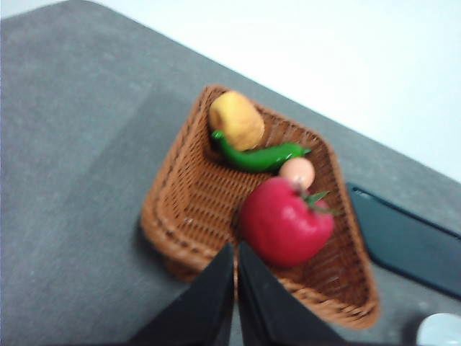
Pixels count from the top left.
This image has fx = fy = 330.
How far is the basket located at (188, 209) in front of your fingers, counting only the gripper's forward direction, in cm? Estimated 17.8 cm.
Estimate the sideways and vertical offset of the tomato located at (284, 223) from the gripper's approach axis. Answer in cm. The alignment correction needed for the tomato located at (284, 223) in the gripper's frame is 3.9 cm right and 6.0 cm down.
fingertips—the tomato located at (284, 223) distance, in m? roughly 0.148 m
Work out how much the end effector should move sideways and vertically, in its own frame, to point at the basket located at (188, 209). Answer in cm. Move the gripper 4.7 cm left and 7.2 cm down.
